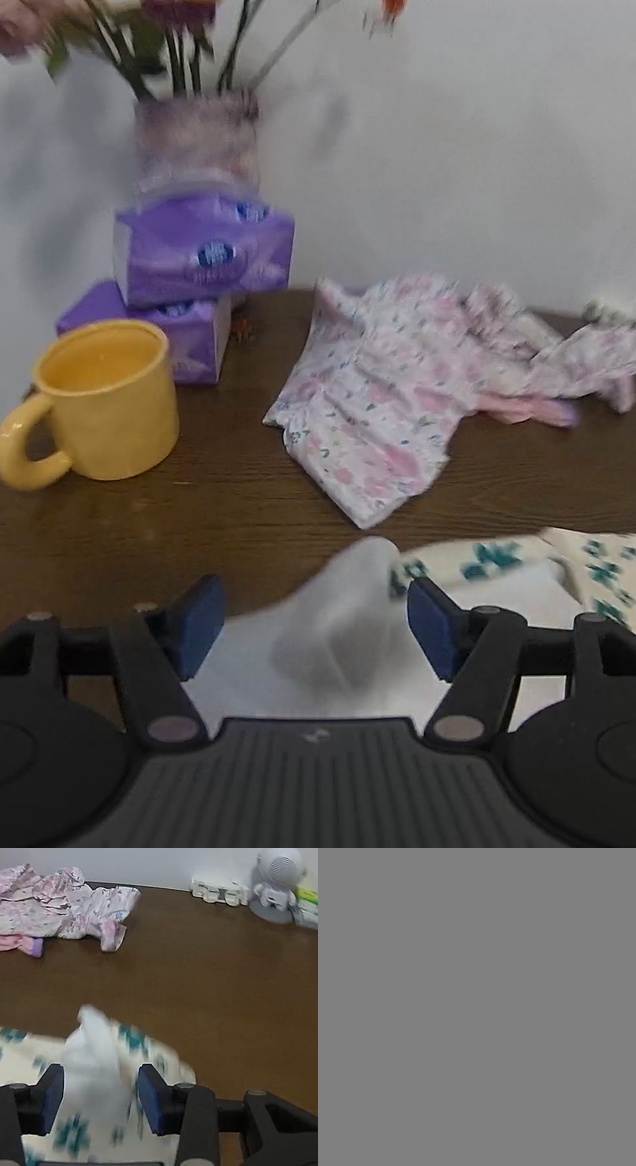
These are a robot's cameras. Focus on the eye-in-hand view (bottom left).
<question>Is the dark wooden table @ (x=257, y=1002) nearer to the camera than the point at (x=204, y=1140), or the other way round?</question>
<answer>the point at (x=204, y=1140)</answer>
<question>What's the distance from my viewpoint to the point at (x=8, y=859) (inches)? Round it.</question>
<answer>23 in</answer>
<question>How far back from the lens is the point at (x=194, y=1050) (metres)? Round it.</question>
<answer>0.32 m</answer>
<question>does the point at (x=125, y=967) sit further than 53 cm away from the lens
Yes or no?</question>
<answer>no</answer>
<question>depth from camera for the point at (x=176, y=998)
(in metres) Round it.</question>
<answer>0.38 m</answer>
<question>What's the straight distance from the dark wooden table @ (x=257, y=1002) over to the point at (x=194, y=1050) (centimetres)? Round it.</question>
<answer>11 cm</answer>
